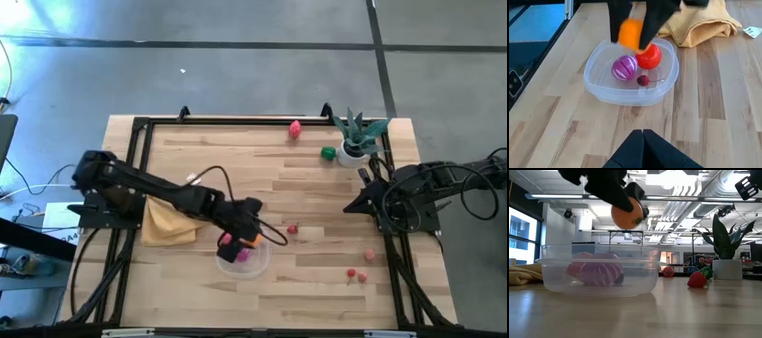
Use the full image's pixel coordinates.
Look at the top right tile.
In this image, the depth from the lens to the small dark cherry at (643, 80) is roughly 43.8 cm.
